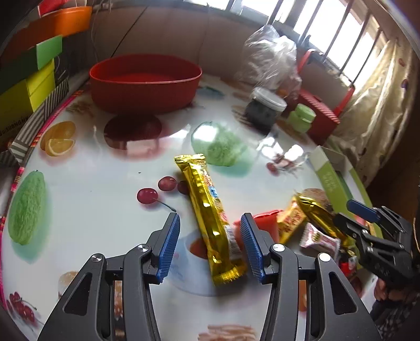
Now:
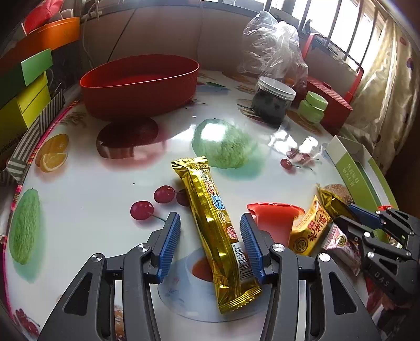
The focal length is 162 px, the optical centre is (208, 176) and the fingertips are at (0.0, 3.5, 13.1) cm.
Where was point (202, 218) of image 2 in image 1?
[199, 204]
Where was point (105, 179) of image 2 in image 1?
[112, 167]
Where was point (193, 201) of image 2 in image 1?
[192, 190]
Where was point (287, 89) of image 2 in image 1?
[279, 100]
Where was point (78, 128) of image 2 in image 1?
[84, 117]
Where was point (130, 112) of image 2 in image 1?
[136, 108]
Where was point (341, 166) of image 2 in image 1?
[321, 173]
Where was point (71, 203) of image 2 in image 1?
[78, 187]
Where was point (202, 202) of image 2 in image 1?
[200, 191]
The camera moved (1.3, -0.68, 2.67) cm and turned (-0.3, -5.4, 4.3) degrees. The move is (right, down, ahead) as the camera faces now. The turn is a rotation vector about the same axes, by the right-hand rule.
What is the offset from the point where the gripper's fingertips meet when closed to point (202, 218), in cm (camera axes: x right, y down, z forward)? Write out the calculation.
In image 1: (199, 204)
Lens distortion: too large to triangulate
Estimated depth ≈ 11.4 cm
Right of the camera ≈ -0.5 cm
Down from the camera ≈ 3.1 cm
Offset = (right, down, depth) − fingertips = (-0.5, 3.1, 11.4) − (0.0, 3.5, 13.1) = (-0.5, -0.4, -1.7) cm
Between the fingers? yes
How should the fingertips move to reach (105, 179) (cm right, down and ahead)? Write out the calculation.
In image 1: (112, 167)
Lens distortion: too large to triangulate
Estimated depth ≈ 13.7 cm
Right of the camera ≈ -10.3 cm
Down from the camera ≈ 0.4 cm
Offset = (right, down, depth) − fingertips = (-10.3, 0.4, 13.7) − (0.0, 3.5, 13.1) = (-10.3, -3.1, 0.6) cm
Between the fingers? no
